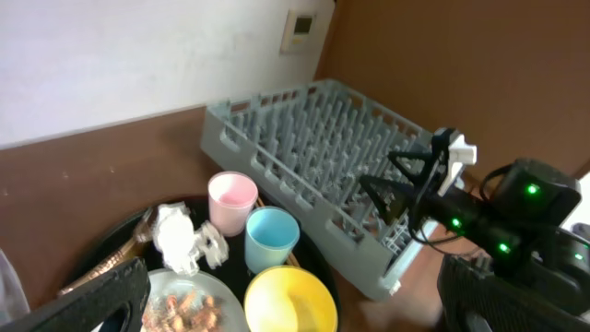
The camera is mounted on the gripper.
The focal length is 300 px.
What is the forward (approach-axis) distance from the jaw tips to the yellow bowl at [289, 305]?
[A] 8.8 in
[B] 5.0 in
A
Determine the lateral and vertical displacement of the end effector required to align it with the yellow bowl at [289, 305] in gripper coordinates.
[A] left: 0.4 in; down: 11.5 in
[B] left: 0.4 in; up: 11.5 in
A
